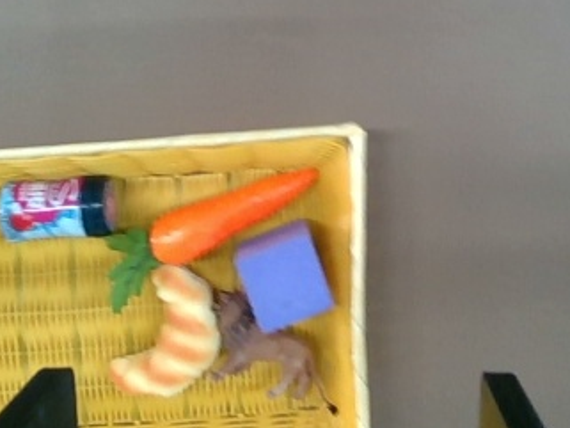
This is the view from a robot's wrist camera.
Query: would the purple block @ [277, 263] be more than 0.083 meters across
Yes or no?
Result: no
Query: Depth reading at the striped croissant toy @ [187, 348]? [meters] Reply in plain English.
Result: That's 0.551 meters.
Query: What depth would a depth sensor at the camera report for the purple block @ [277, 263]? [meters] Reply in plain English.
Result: Approximately 0.520 meters.
